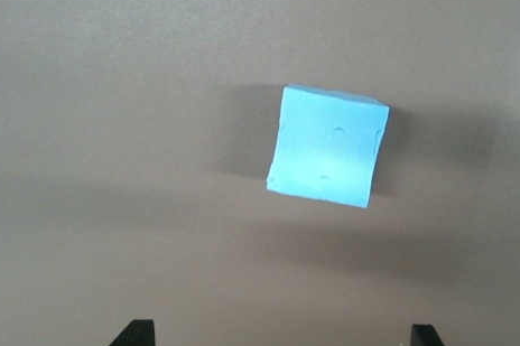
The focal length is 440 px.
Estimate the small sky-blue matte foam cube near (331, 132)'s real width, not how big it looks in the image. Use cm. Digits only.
5.7
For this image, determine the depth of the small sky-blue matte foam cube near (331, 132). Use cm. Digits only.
24.7
